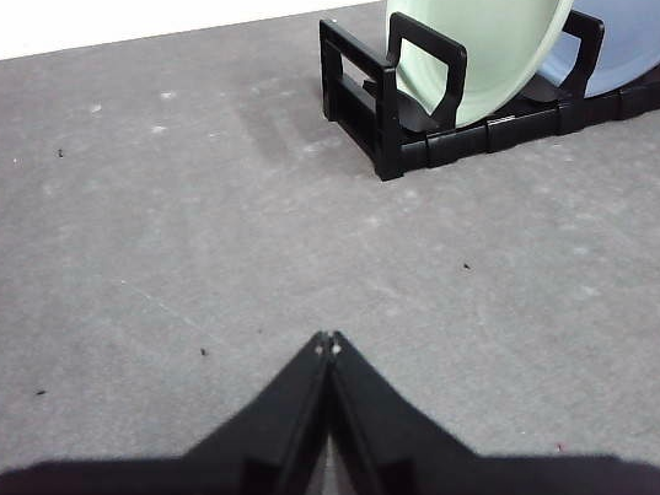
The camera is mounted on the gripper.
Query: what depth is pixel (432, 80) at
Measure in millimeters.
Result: I'd estimate 444 millimeters.
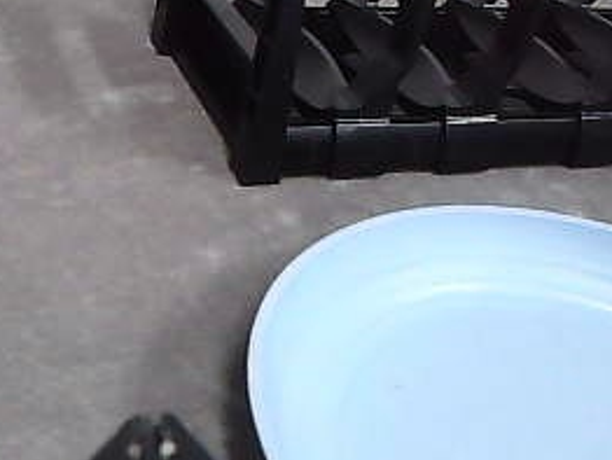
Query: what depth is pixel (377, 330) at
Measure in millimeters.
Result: I'd estimate 326 millimeters.
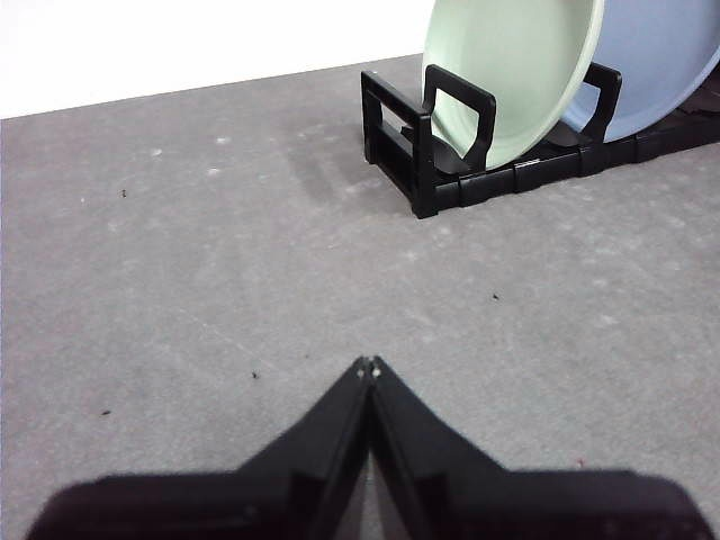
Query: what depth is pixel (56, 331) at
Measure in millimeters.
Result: I'd estimate 300 millimeters.
